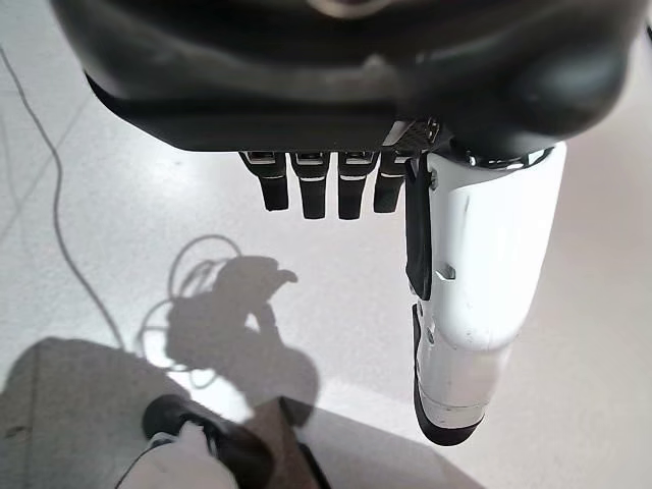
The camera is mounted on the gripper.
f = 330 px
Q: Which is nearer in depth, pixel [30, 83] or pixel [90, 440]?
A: pixel [90, 440]
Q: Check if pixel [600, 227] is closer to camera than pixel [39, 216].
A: Nope
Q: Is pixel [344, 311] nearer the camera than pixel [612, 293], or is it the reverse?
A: pixel [344, 311]
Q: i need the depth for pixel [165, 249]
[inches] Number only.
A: 18.8
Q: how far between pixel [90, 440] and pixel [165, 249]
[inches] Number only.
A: 9.7
